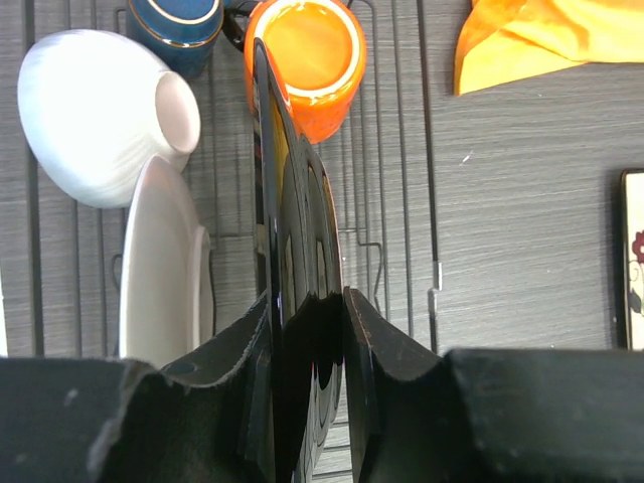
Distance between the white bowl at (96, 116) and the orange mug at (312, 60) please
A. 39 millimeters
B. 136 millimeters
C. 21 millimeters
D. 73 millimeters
B. 136 millimeters
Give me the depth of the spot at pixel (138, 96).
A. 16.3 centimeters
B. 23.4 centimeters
B. 23.4 centimeters
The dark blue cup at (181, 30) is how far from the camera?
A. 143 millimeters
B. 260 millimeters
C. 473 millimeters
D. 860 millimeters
B. 260 millimeters
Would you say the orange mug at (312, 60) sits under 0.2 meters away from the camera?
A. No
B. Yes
A. No
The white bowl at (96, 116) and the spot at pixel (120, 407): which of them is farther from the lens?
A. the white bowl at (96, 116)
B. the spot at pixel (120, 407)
A. the white bowl at (96, 116)
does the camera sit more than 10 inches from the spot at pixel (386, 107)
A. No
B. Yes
B. Yes
